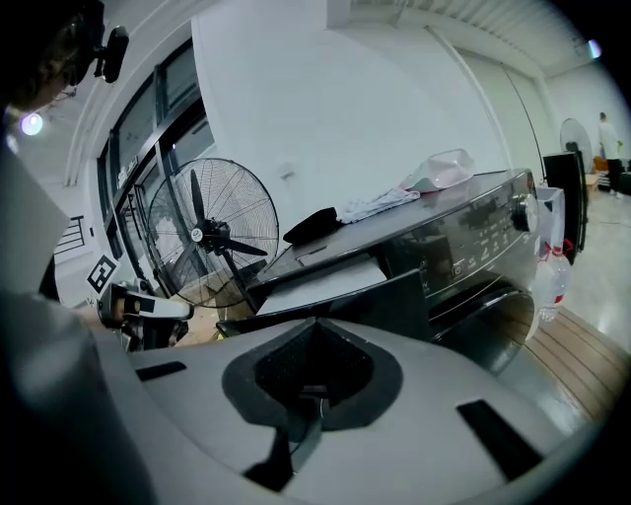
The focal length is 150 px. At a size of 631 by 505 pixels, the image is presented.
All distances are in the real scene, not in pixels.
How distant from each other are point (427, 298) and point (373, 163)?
0.910m

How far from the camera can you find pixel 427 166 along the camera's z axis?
0.275 meters

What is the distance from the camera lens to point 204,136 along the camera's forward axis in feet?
3.812

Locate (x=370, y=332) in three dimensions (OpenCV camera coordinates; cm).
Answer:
(3.2, 5.1, 8.2)

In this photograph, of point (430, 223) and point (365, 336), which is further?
point (430, 223)

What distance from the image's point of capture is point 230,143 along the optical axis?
2.701 ft

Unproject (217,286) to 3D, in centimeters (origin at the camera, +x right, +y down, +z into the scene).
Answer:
(-78.4, 28.7, 101.7)

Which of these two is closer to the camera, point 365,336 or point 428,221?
point 365,336

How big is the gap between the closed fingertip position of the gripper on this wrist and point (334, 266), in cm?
10.5

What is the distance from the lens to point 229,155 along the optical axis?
0.847 metres

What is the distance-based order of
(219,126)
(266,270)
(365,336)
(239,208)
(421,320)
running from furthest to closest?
(219,126) → (239,208) → (266,270) → (421,320) → (365,336)

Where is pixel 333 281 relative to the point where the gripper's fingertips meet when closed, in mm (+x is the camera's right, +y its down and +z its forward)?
(27, -11, 85)

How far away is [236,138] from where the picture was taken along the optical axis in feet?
2.669

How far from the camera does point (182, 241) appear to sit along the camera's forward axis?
130.8 cm

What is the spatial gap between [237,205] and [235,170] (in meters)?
0.185

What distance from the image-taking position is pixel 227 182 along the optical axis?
670 millimetres

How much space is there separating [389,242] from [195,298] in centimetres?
123.4

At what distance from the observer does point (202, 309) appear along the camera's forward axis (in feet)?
3.198

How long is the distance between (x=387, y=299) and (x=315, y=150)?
3.184ft

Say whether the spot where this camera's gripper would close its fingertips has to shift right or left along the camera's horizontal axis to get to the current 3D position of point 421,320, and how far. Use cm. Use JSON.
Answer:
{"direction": "right", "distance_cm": 9.7}

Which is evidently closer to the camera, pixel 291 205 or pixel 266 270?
pixel 266 270

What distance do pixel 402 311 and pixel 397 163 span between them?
1017 millimetres

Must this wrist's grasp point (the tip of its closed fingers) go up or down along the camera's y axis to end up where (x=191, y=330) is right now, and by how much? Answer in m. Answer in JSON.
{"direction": "down", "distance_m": 0.653}

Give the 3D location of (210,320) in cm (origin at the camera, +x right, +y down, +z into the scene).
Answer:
(-81.3, 53.3, 92.4)

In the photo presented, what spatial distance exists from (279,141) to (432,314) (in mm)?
1095

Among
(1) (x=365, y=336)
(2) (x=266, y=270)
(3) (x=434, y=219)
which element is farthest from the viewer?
(2) (x=266, y=270)

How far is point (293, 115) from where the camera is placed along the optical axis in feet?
2.510
